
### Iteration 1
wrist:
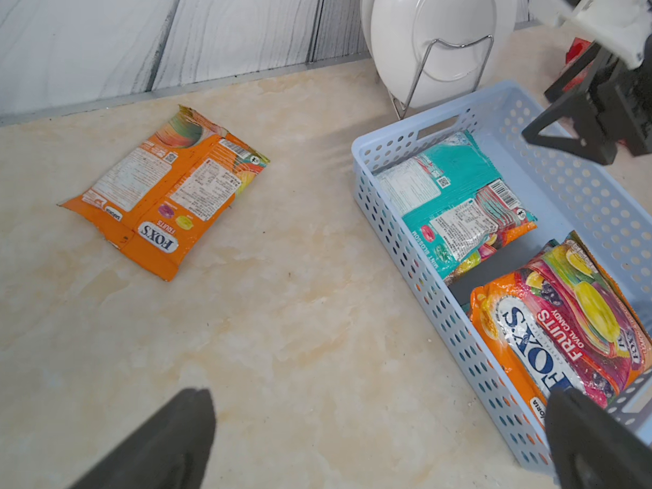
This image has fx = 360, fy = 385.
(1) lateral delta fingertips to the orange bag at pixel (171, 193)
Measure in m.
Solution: 0.208 to the left

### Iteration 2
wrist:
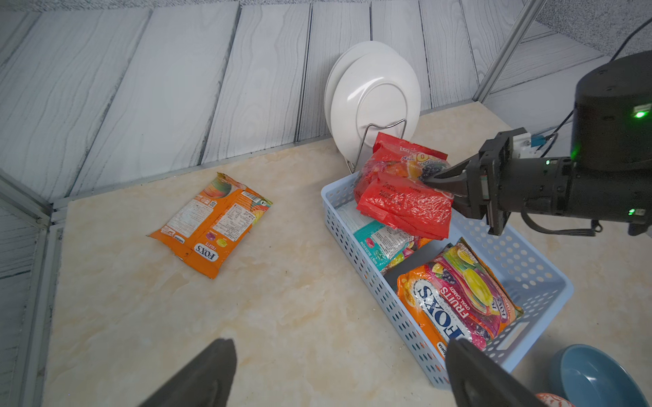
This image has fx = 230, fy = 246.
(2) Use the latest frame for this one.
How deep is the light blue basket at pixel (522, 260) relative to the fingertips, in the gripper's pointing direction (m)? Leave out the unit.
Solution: 0.246

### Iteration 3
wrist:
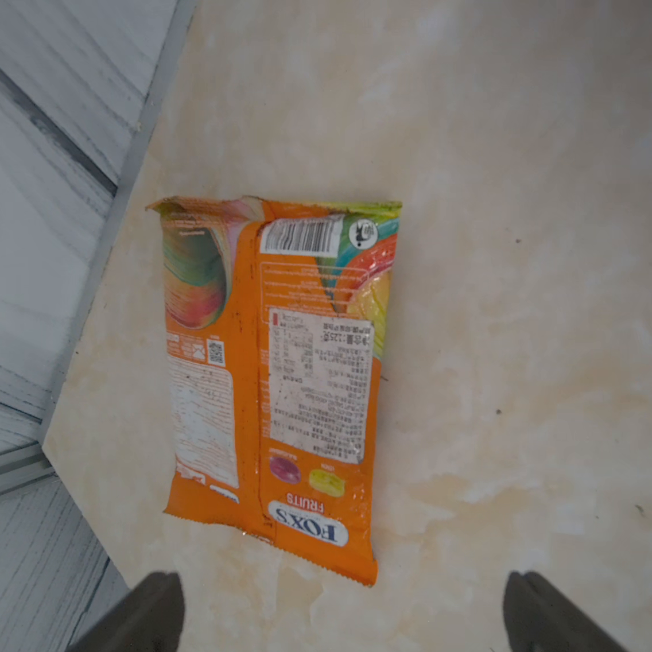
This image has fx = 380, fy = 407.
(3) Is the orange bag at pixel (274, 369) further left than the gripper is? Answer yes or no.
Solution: yes
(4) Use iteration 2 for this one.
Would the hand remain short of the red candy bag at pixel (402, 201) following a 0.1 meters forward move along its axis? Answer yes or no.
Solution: yes
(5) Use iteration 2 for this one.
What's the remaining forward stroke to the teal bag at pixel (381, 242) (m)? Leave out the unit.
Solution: 0.253
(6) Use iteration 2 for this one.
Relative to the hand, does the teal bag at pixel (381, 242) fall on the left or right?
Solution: right
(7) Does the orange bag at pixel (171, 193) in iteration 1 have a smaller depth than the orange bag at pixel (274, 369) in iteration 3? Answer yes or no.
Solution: no
